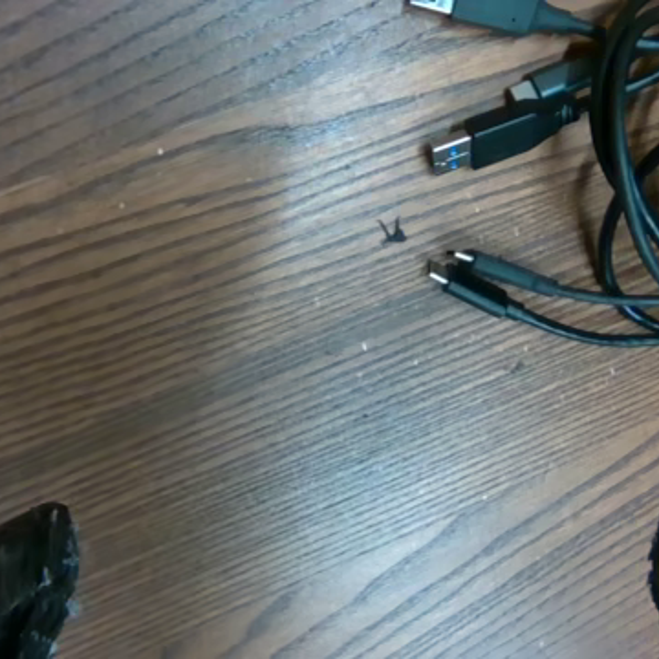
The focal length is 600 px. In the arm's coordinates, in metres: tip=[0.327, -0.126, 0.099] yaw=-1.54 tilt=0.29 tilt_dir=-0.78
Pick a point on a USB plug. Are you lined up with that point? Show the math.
USB plug: at (493, 140)
Spot straight below the gripper: (301, 349)
Offset right in the picture ≈ 0.059 m
Offset up in the picture ≈ 0.068 m
Picture right, in the arm's axes = (cos(yaw), sin(yaw)) = (cos(-1.54), sin(-1.54)) = (0.031, -1.000)
Picture up, in the arm's axes = (-sin(yaw), cos(yaw)) = (1.000, 0.031)
Move = offset right × picture right + offset up × picture up = 0.059 × (0.031, -1.000) + 0.068 × (1.000, 0.031) = (0.070, -0.057) m
Goal = tip + move = (0.327, -0.126) + (0.070, -0.057) = (0.397, -0.183) m
Distance to move = √(0.070² + (-0.057)²) = 0.090 m
Lined up (within 0.02 m)? 0.090 ≥ 0.02, so no
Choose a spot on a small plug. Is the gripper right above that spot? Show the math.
Small plug: at (460, 275)
Spot straight below the gripper: (301, 349)
Offset right in the picture ≈ 0.052 m
Offset up in the picture ≈ 0.025 m
Picture right, in the arm's axes = (cos(yaw), sin(yaw)) = (cos(-1.54), sin(-1.54)) = (0.031, -1.000)
Picture up, in the arm's axes = (-sin(yaw), cos(yaw)) = (1.000, 0.031)
Move = offset right × picture right + offset up × picture up = 0.052 × (0.031, -1.000) + 0.025 × (1.000, 0.031) = (0.027, -0.051) m
Goal = tip + move = (0.327, -0.126) + (0.027, -0.051) = (0.354, -0.177) m
Distance to move = √(0.027² + (-0.051)²) = 0.058 m
Lined up (within 0.02 m)? 0.058 ≥ 0.02, so no
